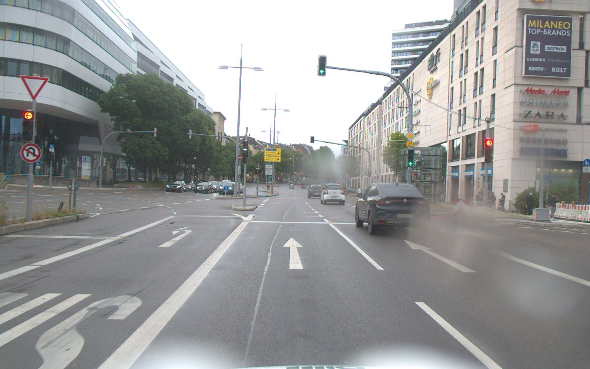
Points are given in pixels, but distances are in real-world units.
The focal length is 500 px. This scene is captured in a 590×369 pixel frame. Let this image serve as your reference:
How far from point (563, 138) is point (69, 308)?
156 feet

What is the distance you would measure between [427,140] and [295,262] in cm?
6733

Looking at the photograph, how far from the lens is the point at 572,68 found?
147ft

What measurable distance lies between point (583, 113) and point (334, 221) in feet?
118

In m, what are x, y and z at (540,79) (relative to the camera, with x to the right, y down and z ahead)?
(21.83, -8.77, 44.94)

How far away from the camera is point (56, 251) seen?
10.6 meters

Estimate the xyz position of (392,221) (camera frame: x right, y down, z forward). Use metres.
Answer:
(2.65, 1.08, 14.22)

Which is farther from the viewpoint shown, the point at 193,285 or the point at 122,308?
the point at 193,285

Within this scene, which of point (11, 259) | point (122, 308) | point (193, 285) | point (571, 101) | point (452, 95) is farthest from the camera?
point (452, 95)

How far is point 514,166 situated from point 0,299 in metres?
45.2

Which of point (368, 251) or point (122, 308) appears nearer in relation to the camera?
point (122, 308)

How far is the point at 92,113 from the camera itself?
68912 millimetres

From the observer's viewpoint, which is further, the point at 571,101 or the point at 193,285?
the point at 571,101

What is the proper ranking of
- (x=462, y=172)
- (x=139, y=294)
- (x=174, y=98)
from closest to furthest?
(x=139, y=294) → (x=462, y=172) → (x=174, y=98)

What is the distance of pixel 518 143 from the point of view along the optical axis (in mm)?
44838

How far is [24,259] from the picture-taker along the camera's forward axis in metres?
9.52

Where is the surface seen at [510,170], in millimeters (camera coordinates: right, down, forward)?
(19242, -968, 45301)

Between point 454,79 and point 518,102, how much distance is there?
18374 millimetres

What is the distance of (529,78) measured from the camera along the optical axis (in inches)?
1767

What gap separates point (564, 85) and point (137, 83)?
51284mm

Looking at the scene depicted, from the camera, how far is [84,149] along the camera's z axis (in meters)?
75.0

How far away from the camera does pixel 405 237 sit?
571 inches

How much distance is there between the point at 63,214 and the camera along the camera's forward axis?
17616mm
